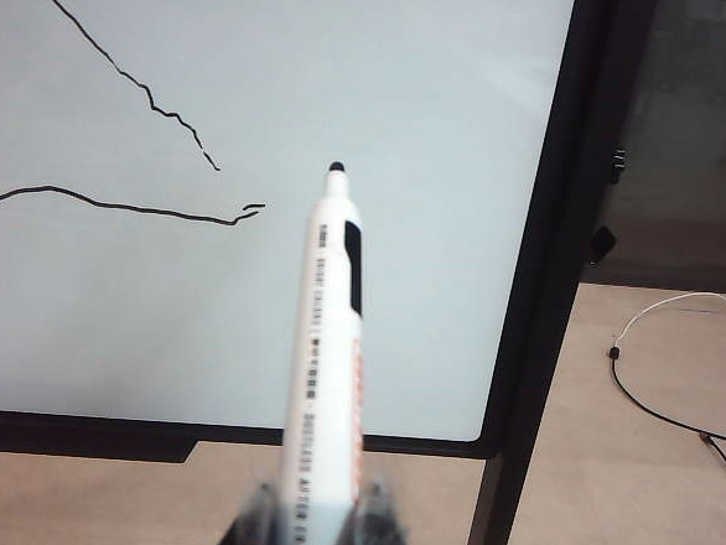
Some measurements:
Q: At what distance from the camera does the whiteboard @ x=400, y=93 appear in cm?
A: The whiteboard @ x=400, y=93 appears at a camera distance of 31.0 cm.
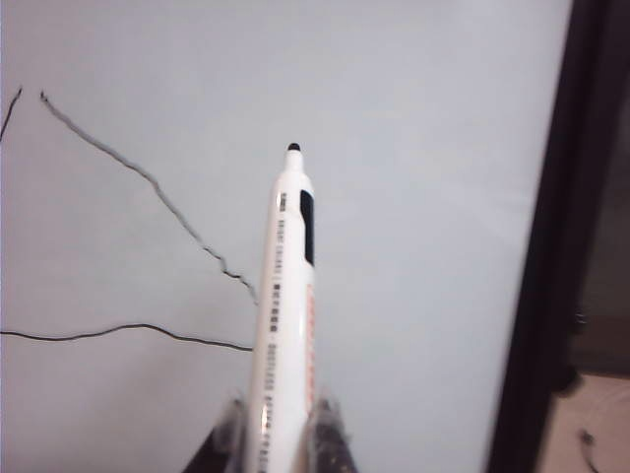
Q: At what distance from the camera does the whiteboard @ x=413, y=148 appear in cm?
A: The whiteboard @ x=413, y=148 appears at a camera distance of 30.7 cm.
